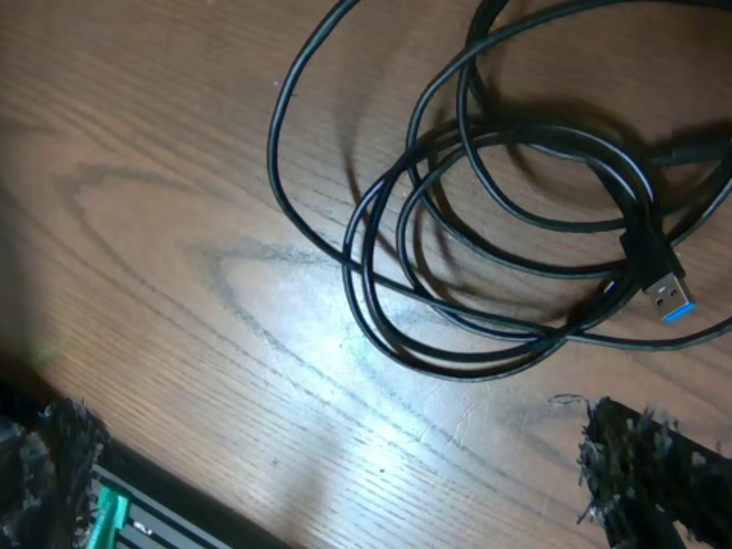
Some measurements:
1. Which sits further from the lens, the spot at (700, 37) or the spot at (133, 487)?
The spot at (133, 487).
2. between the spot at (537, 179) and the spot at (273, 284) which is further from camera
The spot at (273, 284).
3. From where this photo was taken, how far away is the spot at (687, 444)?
0.077 m.
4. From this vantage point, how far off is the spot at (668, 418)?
0.244 m.
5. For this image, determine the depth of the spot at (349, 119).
0.249 m.
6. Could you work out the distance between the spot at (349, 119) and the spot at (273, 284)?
0.100 m.
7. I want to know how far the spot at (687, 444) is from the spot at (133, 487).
0.344 m.
